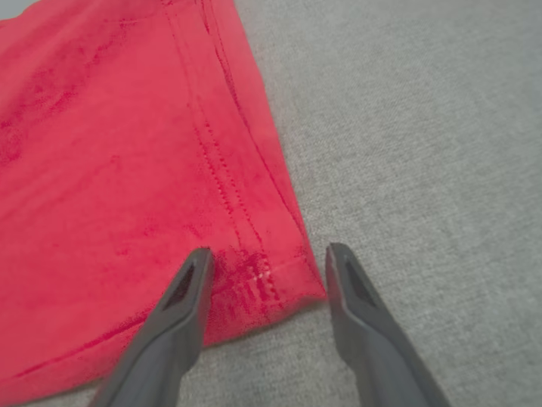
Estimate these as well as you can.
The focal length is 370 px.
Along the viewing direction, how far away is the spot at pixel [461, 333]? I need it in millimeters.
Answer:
92 millimeters
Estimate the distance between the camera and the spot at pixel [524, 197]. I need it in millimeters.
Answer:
106 millimeters
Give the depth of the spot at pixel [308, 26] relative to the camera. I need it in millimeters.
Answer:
174 millimeters
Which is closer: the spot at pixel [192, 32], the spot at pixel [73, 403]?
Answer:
The spot at pixel [73, 403]
